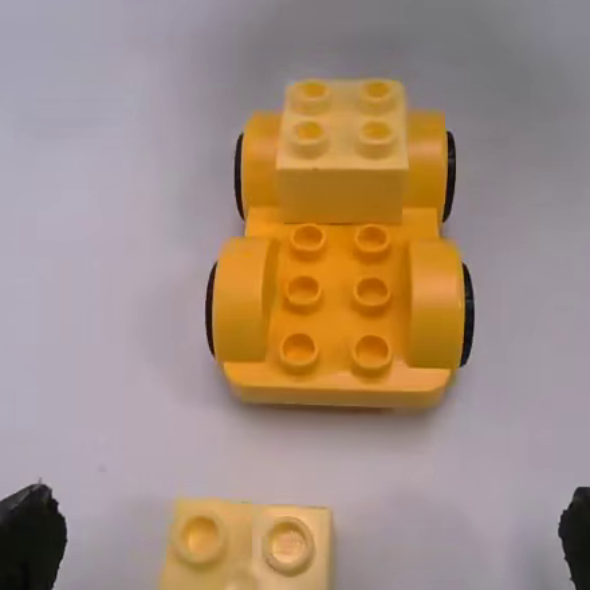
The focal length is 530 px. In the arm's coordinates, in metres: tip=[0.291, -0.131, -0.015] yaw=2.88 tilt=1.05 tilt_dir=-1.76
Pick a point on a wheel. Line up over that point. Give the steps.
Wheel: at (451, 141)
Where the gripper would land: (313, 524)
Error right in the image ≈ 0.041 m
Error up in the image ≈ 0.100 m
Image right, in the arm's axes = (cos(yaw), sin(yaw)) = (cos(2.88), sin(2.88)) = (-0.966, 0.259)
Image up, in the arm's axes = (-sin(yaw), cos(yaw)) = (-0.259, -0.966)
Move = error right × image right + error up × image up = 0.041 × (-0.966, 0.259) + 0.100 × (-0.259, -0.966) = (-0.066, -0.086) m
Target = tip + move = (0.291, -0.131) + (-0.066, -0.086) = (0.225, -0.217) m
Length of the move = √((-0.066)² + (-0.086)²) = 0.108 m
Lined up already (within 0.02 m)? 0.108 ≥ 0.02, so no
